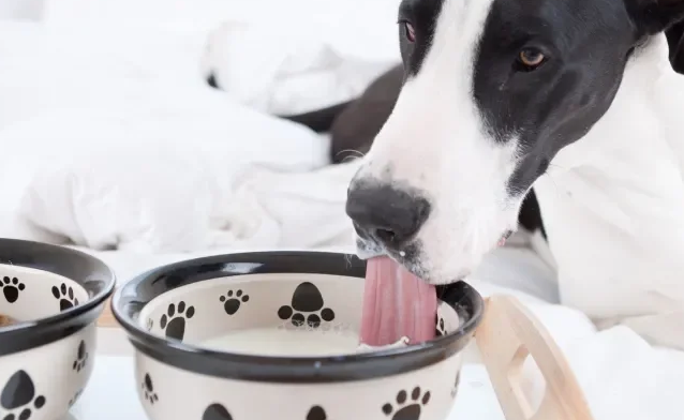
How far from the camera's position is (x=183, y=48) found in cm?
233

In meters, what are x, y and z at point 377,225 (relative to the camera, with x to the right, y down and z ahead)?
(0.03, 0.01, 0.72)

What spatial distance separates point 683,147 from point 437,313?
53cm

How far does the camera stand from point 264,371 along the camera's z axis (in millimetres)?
531

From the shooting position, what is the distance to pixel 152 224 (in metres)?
1.28

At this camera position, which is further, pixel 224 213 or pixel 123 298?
pixel 224 213

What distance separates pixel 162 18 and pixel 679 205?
1.97 m

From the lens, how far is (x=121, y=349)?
84cm

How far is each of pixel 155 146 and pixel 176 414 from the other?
2.74 feet

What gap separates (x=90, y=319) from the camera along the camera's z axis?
624mm

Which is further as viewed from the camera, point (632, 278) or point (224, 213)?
point (224, 213)

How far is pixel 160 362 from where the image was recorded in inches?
22.4

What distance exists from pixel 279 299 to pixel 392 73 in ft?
3.97

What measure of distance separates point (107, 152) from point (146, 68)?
902 mm

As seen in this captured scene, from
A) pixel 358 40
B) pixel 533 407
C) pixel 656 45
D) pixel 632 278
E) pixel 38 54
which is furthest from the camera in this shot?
pixel 358 40

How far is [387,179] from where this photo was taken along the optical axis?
72cm

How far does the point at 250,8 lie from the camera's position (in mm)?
2677

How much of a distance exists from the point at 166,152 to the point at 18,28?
1082mm

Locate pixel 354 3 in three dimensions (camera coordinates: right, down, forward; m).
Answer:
(0.04, -0.65, 2.66)

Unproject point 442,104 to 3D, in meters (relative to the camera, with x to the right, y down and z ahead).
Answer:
(0.09, -0.10, 0.78)

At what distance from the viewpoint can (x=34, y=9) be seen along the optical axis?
3152mm

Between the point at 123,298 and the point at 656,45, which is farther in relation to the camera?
the point at 656,45

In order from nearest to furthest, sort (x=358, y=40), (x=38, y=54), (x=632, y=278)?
(x=632, y=278) < (x=38, y=54) < (x=358, y=40)
